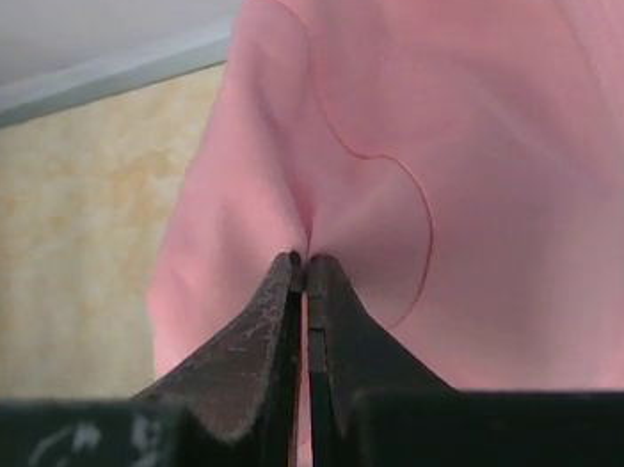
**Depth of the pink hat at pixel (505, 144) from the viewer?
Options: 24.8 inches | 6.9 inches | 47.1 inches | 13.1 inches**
6.9 inches

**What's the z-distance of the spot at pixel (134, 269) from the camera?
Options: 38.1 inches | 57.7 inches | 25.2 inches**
25.2 inches

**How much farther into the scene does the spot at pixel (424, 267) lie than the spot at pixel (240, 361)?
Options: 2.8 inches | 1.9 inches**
2.8 inches

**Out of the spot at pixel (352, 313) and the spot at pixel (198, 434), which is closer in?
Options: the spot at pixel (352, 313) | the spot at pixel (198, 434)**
the spot at pixel (198, 434)

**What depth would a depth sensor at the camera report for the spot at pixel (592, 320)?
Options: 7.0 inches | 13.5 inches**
7.0 inches

